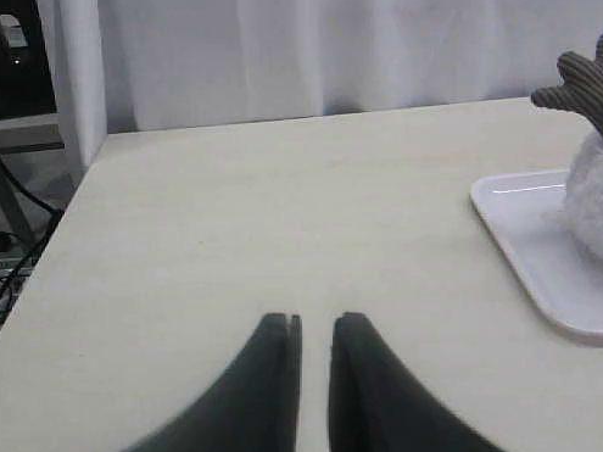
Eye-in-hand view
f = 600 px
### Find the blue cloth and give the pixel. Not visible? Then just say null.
null

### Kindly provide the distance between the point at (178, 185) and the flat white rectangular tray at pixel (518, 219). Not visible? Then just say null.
Around 316 millimetres.

